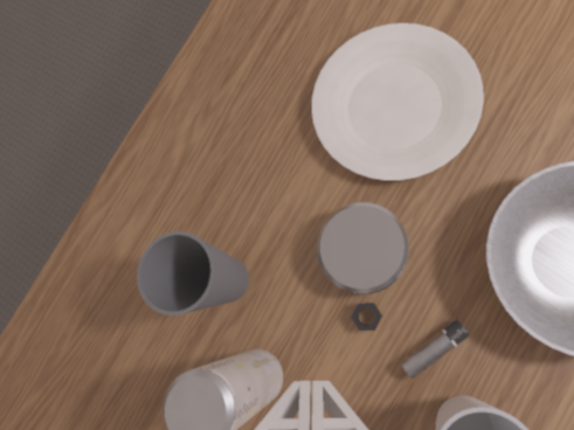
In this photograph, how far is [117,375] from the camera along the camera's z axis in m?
0.435

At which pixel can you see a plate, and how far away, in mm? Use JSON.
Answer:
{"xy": [398, 102], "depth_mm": 416}

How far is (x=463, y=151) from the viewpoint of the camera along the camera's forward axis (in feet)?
1.287

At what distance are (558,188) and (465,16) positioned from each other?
0.208 meters

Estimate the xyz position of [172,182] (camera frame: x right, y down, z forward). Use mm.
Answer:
(-129, -36, 468)

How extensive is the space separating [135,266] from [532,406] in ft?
1.371

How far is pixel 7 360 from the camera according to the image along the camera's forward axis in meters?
0.473

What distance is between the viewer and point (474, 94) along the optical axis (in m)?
0.385

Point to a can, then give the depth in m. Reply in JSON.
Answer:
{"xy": [220, 397], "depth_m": 0.268}

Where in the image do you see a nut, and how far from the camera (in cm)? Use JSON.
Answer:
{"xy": [359, 323], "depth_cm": 37.0}

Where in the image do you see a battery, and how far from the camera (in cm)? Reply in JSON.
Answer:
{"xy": [434, 348], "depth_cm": 34.4}

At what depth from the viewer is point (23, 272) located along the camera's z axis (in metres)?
1.239

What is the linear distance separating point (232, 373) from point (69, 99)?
4.305 ft

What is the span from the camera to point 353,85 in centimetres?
43.2

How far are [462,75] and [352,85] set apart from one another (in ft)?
0.362

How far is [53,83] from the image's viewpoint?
136.4 cm

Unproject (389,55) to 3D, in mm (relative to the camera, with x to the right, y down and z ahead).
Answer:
(109, -168, 426)

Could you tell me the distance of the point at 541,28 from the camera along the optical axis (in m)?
0.399
